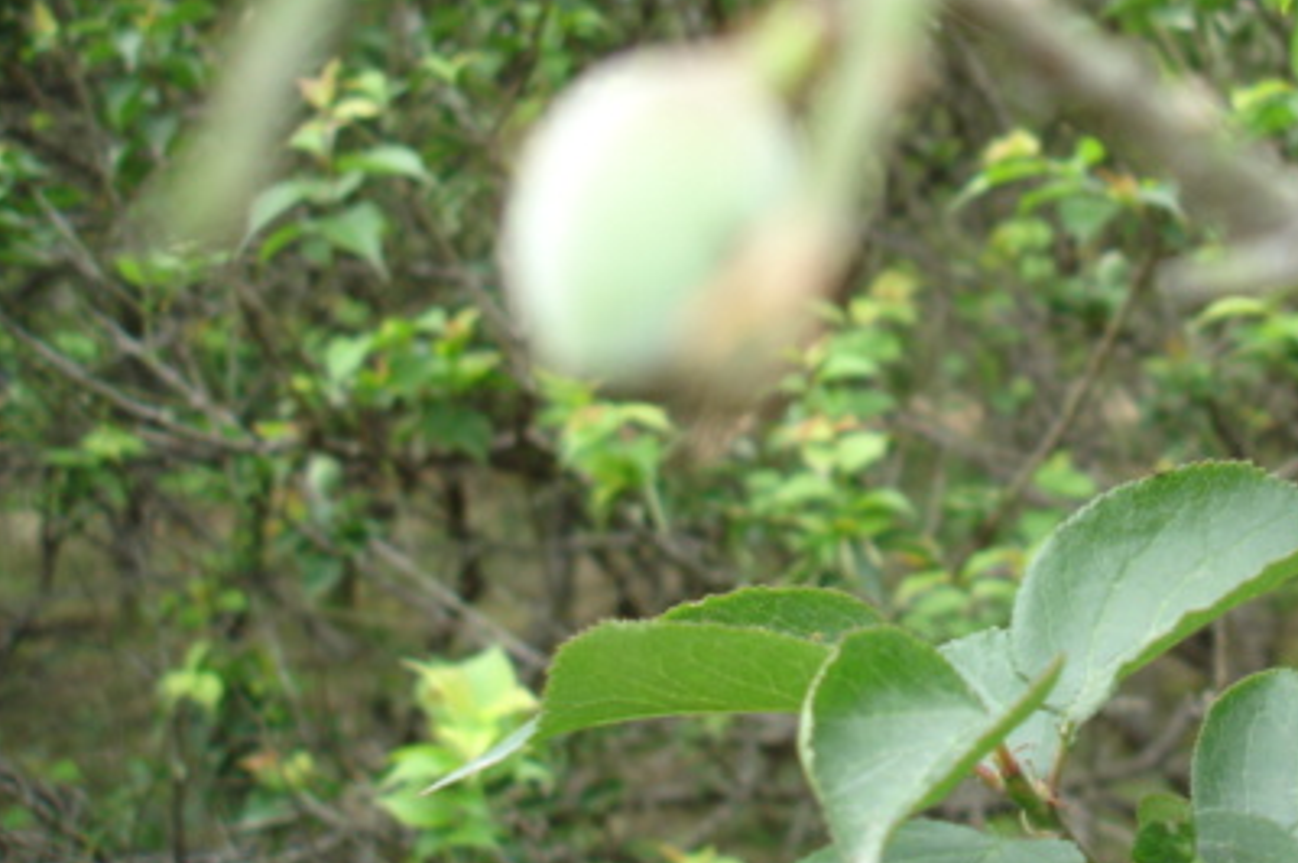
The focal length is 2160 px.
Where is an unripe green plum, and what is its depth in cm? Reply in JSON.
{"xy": [650, 215], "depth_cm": 15.2}
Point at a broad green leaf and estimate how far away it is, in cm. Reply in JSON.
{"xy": [1179, 569], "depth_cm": 27.1}
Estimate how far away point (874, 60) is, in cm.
13.9
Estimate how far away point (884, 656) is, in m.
0.23
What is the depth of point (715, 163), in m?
0.15
